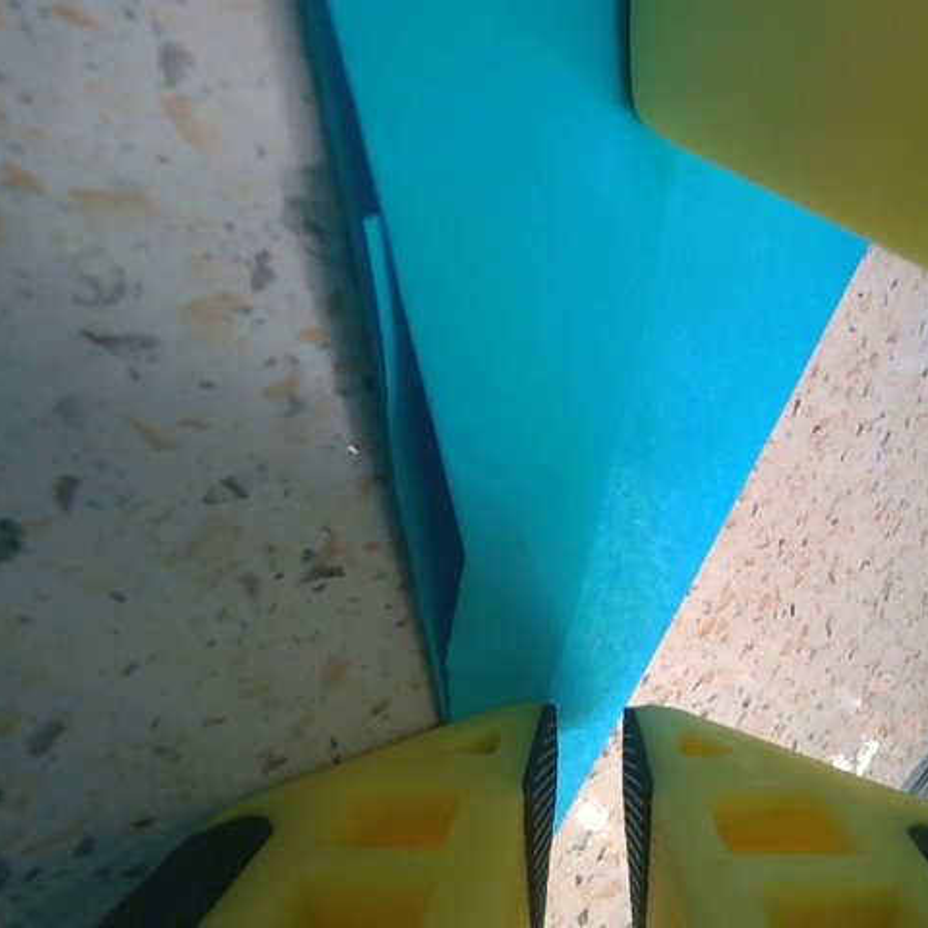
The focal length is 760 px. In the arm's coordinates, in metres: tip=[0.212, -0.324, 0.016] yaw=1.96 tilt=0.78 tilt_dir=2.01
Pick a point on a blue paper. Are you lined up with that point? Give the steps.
Blue paper: pixel (619, 308)
Spot straight below the gripper: (558, 716)
Offset right in the image ≈ 0.009 m
Offset up in the image ≈ 0.051 m
Image right, in the arm's axes = (cos(yaw), sin(yaw)) = (cos(1.96), sin(1.96)) = (-0.379, 0.925)
Image up, in the arm's axes = (-sin(yaw), cos(yaw)) = (-0.925, -0.379)
Move = offset right · image right + offset up · image up = 0.009 · (-0.379, 0.925) + 0.051 · (-0.925, -0.379) = (-0.051, -0.011) m
New position = tip + move = (0.212, -0.324) + (-0.051, -0.011) = (0.161, -0.335) m
Length of the move = √((-0.051)² + (-0.011)²) = 0.052 m
Lined up (within 0.02 m)? 0.052 ≥ 0.02, so no
